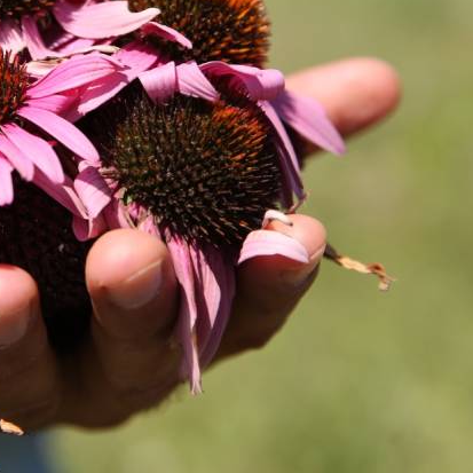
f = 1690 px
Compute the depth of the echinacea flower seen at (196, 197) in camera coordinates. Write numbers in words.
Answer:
Three hundred forty-five millimetres.
